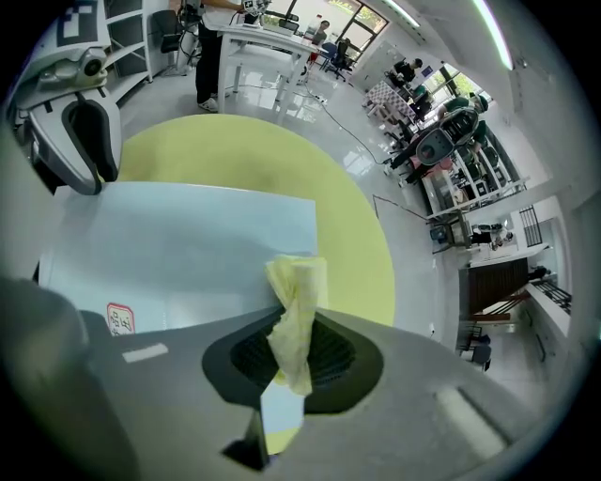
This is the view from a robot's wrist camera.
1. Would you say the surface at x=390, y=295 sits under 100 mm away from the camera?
nope
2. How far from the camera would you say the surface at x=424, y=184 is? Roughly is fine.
2122 mm
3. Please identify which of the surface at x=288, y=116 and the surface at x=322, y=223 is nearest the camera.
the surface at x=322, y=223
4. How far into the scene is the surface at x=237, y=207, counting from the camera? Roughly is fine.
113 mm
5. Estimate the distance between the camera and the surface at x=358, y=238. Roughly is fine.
231 mm
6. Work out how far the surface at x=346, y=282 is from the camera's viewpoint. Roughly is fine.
204 mm
